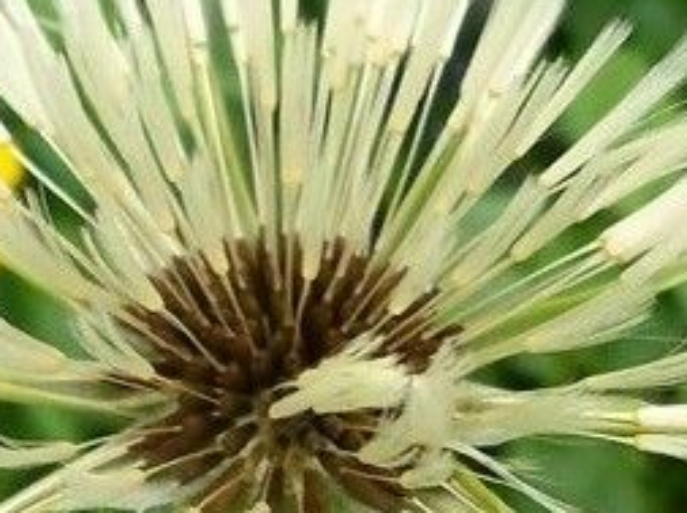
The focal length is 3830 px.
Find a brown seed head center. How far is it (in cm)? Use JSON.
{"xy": [264, 356], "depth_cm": 16.0}
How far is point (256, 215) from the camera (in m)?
0.165
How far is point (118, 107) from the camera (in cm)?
16.3
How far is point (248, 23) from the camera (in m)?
0.166
